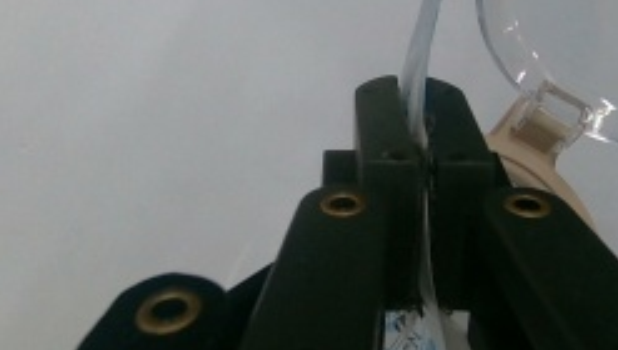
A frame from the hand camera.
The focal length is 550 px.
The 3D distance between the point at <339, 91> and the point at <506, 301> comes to 20.9 centimeters.
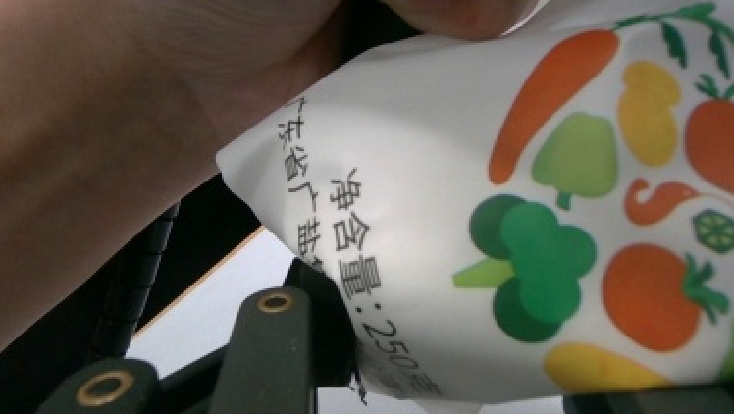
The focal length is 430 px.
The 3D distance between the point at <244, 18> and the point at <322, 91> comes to 2.9 centimeters.
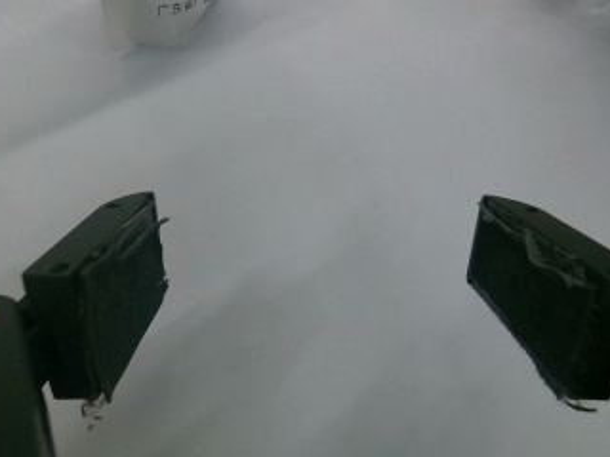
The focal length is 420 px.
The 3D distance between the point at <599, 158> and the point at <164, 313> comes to 20.3 centimeters.
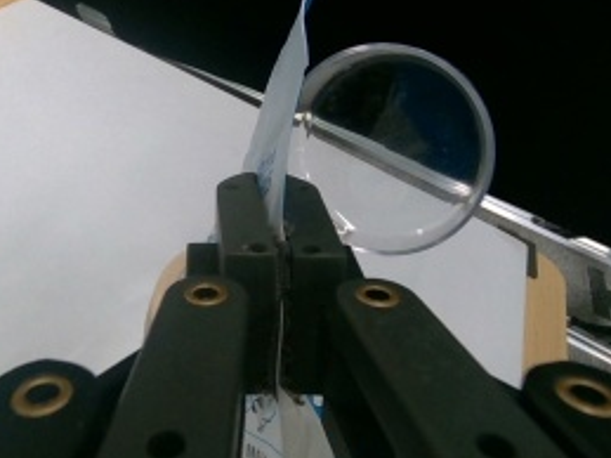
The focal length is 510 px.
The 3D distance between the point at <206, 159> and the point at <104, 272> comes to 13.3 centimeters.
